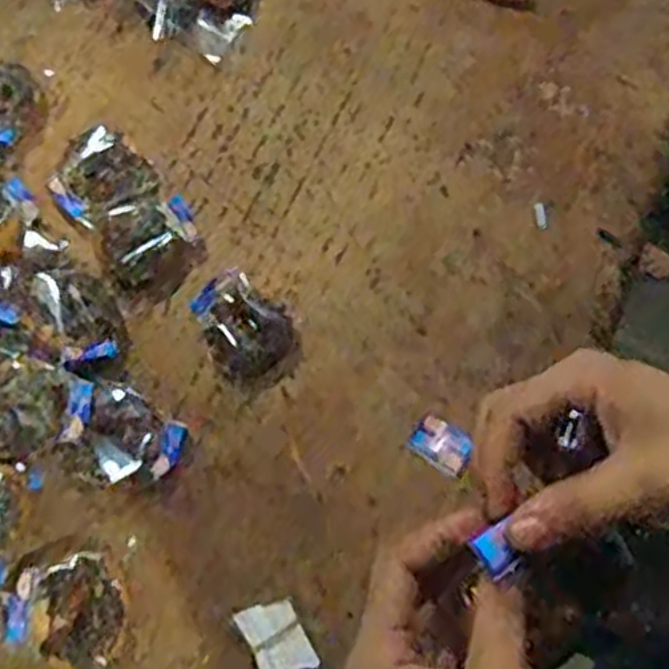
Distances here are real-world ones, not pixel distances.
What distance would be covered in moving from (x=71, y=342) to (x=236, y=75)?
13.53 inches

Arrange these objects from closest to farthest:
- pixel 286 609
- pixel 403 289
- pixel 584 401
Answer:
pixel 584 401, pixel 286 609, pixel 403 289

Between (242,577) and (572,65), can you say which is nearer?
(242,577)

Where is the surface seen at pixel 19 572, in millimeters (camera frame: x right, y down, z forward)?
(-267, 196, 784)

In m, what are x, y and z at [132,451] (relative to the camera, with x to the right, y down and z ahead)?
(-0.182, 0.101, 0.811)

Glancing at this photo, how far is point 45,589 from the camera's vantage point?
0.782 metres

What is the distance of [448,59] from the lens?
0.919 meters

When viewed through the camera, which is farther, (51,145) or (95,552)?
(51,145)

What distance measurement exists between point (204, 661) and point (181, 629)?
0.103ft

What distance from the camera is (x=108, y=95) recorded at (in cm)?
92.1

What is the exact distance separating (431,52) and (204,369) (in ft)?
1.393

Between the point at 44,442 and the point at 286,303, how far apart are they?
251 millimetres

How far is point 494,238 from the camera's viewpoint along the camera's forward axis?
877 millimetres

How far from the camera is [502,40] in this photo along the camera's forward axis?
92.8 cm

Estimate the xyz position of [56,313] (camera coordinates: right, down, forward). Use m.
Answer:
(-0.261, -0.023, 0.822)

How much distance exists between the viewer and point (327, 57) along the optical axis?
933 mm

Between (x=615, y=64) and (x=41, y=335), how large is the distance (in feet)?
2.213

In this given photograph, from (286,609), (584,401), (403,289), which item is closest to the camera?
(584,401)

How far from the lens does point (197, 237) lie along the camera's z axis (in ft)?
2.875

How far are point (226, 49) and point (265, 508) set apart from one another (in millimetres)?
490

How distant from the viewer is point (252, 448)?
2.726ft

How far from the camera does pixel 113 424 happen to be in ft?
2.662
